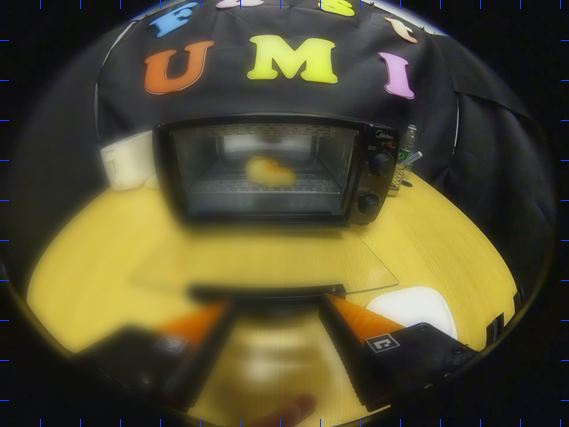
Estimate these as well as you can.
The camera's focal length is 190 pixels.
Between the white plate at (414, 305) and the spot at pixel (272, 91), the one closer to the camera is the white plate at (414, 305).
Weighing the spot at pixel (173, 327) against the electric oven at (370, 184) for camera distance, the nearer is the spot at pixel (173, 327).
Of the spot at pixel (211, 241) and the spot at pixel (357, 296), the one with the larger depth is the spot at pixel (211, 241).
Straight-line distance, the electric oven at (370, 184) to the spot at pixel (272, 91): 537 mm.
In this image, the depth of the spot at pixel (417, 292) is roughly 173 mm.
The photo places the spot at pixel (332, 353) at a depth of 132 mm.
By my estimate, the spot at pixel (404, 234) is 286 mm from the camera.
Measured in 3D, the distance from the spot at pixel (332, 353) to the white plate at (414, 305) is 114 mm.
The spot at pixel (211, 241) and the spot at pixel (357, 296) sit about 217 mm from each other.
